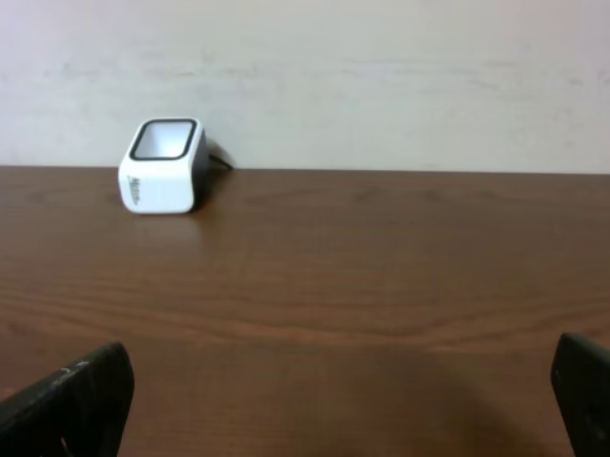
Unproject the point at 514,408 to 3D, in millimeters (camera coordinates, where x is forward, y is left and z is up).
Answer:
(259, -137, -118)

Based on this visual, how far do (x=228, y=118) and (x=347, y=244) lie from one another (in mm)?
275

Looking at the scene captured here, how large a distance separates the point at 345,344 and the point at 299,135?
34.8 cm

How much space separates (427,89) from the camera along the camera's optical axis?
0.525 m

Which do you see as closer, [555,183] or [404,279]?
[404,279]

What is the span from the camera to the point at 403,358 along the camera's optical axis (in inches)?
11.86

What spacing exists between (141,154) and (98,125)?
171 millimetres

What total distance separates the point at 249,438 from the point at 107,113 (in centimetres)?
52.3

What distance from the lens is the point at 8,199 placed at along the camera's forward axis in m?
0.576

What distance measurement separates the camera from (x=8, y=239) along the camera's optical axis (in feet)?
1.595

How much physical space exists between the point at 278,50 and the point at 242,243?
25.9 cm

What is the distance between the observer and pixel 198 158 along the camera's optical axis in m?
0.531

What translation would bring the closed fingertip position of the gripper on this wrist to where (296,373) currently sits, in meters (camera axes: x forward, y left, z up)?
(0.204, 0.012, -0.070)

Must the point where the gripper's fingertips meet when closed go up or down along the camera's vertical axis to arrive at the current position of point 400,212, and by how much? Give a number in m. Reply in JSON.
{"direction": "up", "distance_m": 0.053}

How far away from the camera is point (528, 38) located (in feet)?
1.562

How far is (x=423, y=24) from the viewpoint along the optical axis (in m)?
0.487

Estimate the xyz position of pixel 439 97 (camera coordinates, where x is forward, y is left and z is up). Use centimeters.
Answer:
(52.7, -17.6, 17.2)

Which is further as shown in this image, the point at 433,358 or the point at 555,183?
the point at 555,183

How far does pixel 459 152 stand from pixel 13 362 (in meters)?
0.537

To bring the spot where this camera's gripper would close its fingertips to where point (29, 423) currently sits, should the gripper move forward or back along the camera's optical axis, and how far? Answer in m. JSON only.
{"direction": "back", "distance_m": 0.026}

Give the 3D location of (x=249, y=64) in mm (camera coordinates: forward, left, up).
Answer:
(544, 71, 216)

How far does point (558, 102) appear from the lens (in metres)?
0.507

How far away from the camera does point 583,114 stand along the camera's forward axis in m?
0.510

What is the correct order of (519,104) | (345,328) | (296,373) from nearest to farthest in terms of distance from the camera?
(296,373) < (345,328) < (519,104)

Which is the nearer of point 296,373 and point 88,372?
point 88,372

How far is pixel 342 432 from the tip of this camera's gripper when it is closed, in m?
0.187

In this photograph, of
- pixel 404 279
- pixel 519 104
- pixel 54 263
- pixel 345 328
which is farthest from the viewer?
pixel 519 104
